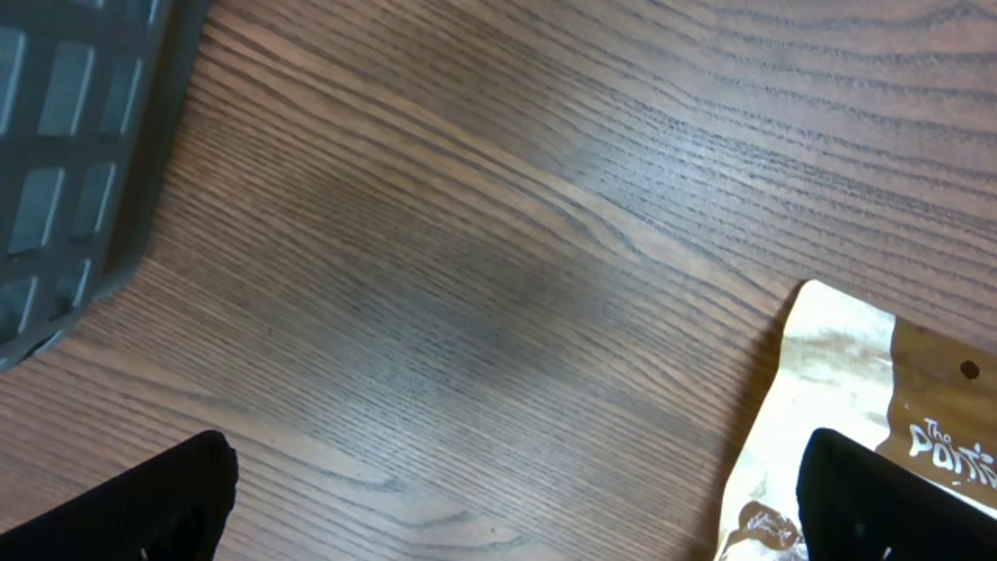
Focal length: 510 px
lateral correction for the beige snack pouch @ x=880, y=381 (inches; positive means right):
6.6
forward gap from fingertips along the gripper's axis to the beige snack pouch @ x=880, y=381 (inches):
4.3
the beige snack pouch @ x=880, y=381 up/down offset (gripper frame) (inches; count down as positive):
2.6
